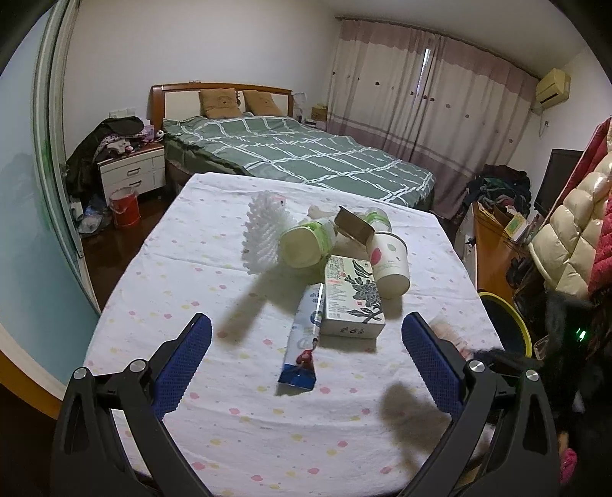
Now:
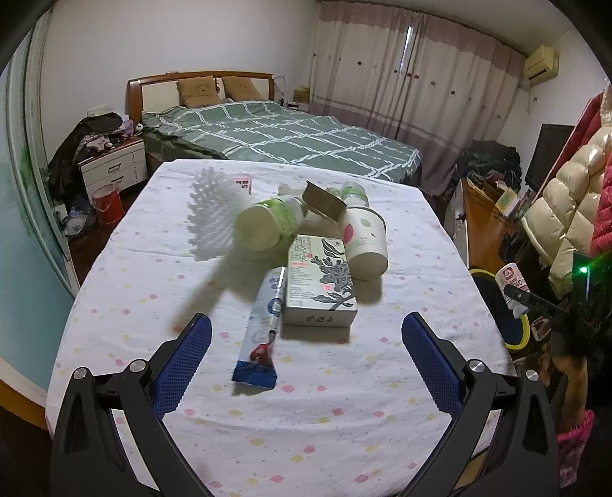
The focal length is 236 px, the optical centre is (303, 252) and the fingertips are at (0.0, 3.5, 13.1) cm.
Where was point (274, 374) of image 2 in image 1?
[314, 377]
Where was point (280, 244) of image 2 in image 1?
[319, 263]
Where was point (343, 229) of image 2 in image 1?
[371, 252]
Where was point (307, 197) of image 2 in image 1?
[339, 221]
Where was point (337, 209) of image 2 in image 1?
[366, 234]
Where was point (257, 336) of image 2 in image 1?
[301, 343]
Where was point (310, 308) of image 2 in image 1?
[346, 320]
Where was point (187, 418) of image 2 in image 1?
[231, 416]
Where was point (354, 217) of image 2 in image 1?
[382, 242]
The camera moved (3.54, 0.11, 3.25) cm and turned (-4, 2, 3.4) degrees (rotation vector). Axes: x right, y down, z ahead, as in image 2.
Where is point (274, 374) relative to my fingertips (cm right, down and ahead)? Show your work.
Same point in image 1: (314, 377)
Lens distortion: too large to triangulate
Depth by eye ≈ 18.4 cm
Right of the camera ≈ -2.5 cm
Down from the camera ≈ 10.6 cm
From the fingertips = (right, down, depth) − fingertips = (-2.5, 10.6, 18.4) − (0.0, 3.5, 13.1) = (-2.5, 7.1, 5.3) cm
Between the fingers? no
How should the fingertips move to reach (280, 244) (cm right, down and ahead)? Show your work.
Same point in image 1: (319, 263)
Lens distortion: small
Without the rotation = (319, 263) rotated by (4, -2, -3.4) degrees = (311, 246)
Disparity in x = 311 − 280 = 31 px
Pixels from centre = 311 − 303 = 8 px
Depth = (focal length × move right − pixels from centre × move ahead) / disparity = (236 × 3.54 − 8 × 3.25) / 31 = (835.44 − 26) / 31 = 809.44 / 31 = 26.1 cm
Right of the camera = (x − centre x) × depth / focal length = (280 − 303) × 26.1 / 236 = -2.5 cm
Down from the camera = (y − centre y) × depth / focal length = (244 − 252) × 26.1 / 236 = -0.9 cm
From the fingertips = (right, down, depth) − fingertips = (-2.5, -0.9, 26.1) − (0.0, 3.5, 13.1) = (-2.5, -4.4, 13.0) cm
Between the fingers? no
